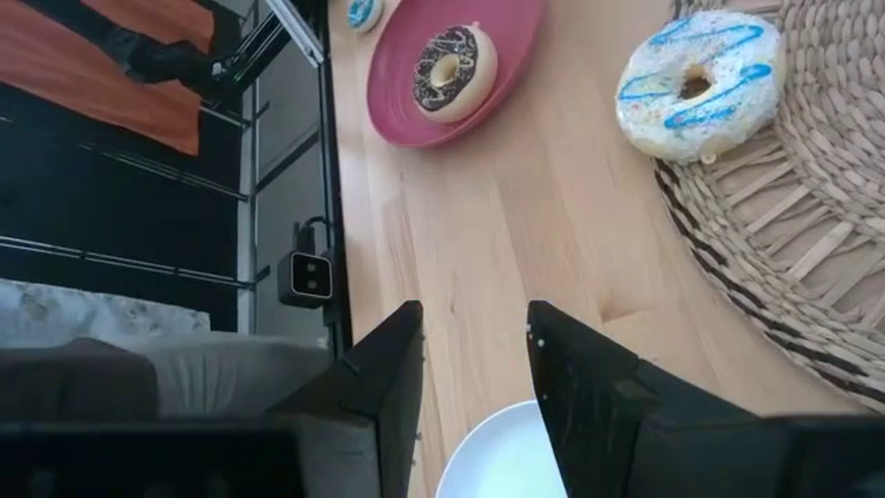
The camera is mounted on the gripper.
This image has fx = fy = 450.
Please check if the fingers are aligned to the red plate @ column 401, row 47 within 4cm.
No

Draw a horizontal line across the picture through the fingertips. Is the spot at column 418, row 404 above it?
No.

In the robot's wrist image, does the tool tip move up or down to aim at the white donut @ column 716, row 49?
Go up.

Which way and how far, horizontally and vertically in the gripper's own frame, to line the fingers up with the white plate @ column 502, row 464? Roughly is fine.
Move the gripper 3cm right and 18cm down.

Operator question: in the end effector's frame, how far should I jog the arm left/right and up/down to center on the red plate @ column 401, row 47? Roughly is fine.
You'd move 5cm left and 9cm up.

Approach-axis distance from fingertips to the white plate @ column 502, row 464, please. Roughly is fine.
The white plate @ column 502, row 464: 12cm.

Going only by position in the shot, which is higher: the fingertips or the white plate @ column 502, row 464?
In the shot, the fingertips appear higher than the white plate @ column 502, row 464.

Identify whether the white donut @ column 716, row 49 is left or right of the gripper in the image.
It's right for the white donut @ column 716, row 49.

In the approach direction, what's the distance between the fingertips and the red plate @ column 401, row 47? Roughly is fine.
Close to 41cm.

